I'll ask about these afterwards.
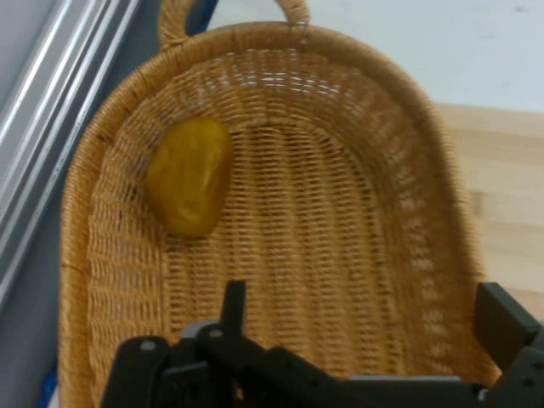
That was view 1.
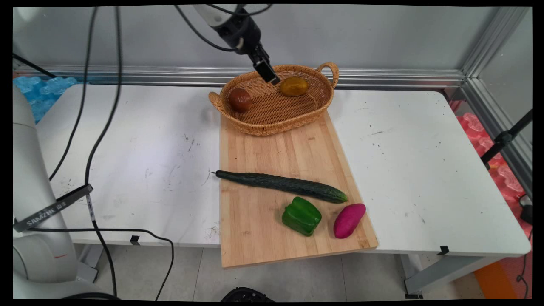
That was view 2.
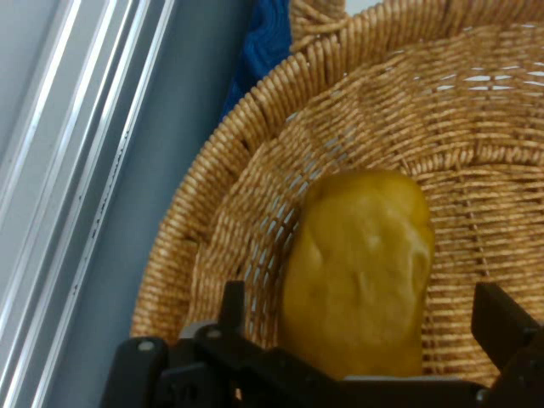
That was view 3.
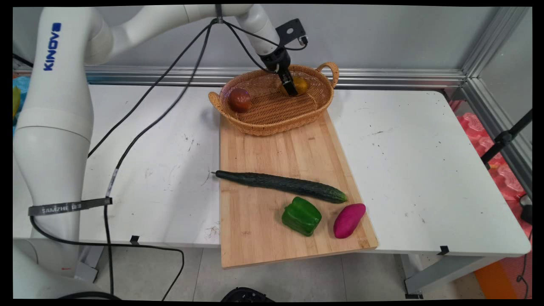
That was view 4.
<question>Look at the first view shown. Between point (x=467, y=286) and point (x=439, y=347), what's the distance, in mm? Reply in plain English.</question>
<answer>Measured in 3D, the distance from point (x=467, y=286) to point (x=439, y=347) is 52 millimeters.</answer>
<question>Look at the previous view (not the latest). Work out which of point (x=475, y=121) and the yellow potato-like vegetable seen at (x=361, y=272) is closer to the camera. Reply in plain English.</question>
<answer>Of the yellow potato-like vegetable seen at (x=361, y=272) and point (x=475, y=121), the one nearer the lens is the yellow potato-like vegetable seen at (x=361, y=272).</answer>
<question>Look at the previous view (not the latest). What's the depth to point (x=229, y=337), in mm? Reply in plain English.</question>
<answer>Seen from the camera, point (x=229, y=337) lies at a depth of 129 millimeters.</answer>
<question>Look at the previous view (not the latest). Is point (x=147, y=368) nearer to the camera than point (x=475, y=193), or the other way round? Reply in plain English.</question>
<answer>Of point (x=475, y=193) and point (x=147, y=368), the one in front from the camera's view is point (x=147, y=368).</answer>
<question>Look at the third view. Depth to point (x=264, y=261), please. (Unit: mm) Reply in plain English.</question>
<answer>The estimated depth of point (x=264, y=261) from the camera is 218 millimeters.</answer>
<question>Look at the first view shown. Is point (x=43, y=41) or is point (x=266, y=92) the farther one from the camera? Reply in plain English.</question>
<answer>For point (x=43, y=41) versus point (x=266, y=92), the deeper object is point (x=43, y=41).</answer>
